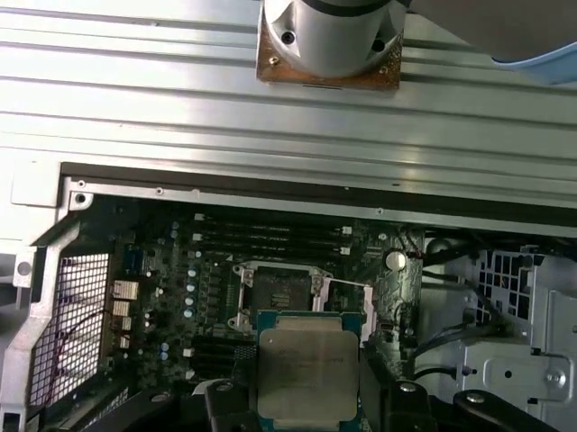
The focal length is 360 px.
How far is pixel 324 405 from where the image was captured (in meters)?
0.150

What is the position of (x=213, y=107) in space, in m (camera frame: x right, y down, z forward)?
(-0.083, -0.126, 0.401)

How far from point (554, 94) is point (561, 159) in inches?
2.97

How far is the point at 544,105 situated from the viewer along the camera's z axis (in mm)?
399

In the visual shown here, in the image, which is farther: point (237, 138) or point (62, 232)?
point (237, 138)

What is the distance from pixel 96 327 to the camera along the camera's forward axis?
0.321 m

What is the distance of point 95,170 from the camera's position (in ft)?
0.731

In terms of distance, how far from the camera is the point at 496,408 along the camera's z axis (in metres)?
0.100

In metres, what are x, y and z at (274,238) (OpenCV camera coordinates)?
(-0.013, 0.020, 0.368)

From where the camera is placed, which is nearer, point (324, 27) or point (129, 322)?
point (324, 27)

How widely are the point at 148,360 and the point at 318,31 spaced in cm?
36.1

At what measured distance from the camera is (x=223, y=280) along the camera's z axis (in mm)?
367

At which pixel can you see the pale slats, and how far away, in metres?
(136, 90), 0.402 metres

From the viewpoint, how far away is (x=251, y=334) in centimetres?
36.4

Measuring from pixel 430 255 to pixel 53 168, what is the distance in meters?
0.344

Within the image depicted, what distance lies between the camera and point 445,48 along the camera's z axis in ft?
1.321

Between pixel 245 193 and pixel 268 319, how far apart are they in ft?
0.300

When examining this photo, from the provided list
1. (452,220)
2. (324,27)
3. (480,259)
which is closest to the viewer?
(452,220)
